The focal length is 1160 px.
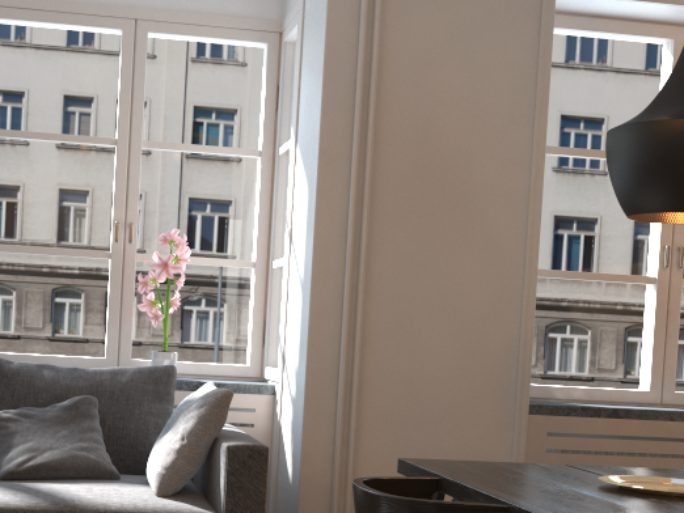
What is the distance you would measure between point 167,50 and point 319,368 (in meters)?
56.4

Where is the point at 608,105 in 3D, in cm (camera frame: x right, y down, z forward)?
(1150, -648, 5278)

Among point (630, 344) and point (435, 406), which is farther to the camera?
point (630, 344)

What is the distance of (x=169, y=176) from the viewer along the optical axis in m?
58.8

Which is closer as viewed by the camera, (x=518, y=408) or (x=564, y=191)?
(x=518, y=408)

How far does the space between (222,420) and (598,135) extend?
50169mm

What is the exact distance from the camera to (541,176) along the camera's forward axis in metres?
4.88

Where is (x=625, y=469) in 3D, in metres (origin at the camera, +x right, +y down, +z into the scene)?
(0.89, 0.67, 3.69)

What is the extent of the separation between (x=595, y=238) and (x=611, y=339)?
175 inches

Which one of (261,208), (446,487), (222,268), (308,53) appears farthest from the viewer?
(222,268)

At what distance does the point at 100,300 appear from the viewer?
58119 millimetres

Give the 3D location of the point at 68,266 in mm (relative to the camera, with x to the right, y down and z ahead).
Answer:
(-13890, 455, 58272)

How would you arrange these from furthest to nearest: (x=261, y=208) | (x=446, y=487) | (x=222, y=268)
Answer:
(x=222, y=268) > (x=261, y=208) > (x=446, y=487)

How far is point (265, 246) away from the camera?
5.57m

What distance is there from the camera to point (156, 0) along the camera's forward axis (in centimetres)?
552

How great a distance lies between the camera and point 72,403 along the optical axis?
15.0ft

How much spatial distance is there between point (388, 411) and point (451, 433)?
282 mm

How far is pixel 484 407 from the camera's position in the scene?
479 centimetres

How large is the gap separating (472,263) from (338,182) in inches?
25.3

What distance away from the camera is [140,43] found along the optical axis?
5480 mm

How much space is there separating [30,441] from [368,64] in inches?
78.8

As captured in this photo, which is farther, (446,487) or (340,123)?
(340,123)

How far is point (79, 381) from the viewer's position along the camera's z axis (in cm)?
471
